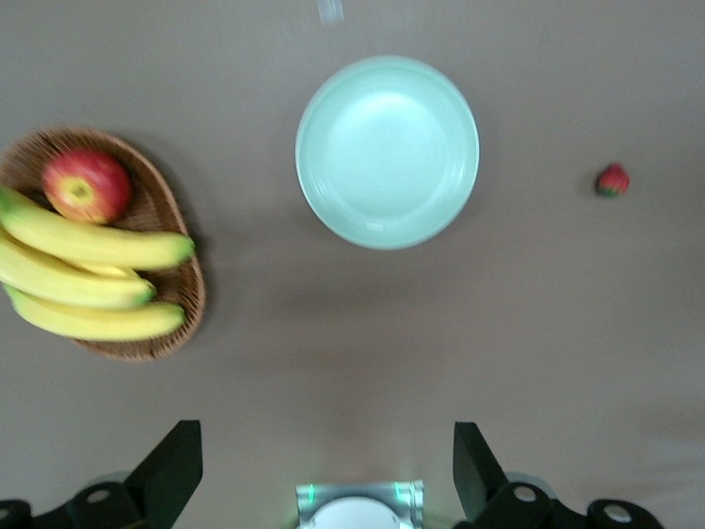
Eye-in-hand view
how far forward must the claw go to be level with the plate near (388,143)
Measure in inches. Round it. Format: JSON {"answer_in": 13}
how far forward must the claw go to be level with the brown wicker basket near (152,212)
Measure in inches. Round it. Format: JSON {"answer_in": 13}
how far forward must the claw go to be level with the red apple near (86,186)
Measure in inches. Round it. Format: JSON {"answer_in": 10}
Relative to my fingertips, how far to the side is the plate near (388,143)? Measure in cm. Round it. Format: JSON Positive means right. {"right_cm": 5}
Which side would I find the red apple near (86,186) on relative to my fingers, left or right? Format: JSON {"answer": "left"}
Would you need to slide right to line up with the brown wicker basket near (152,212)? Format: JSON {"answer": false}
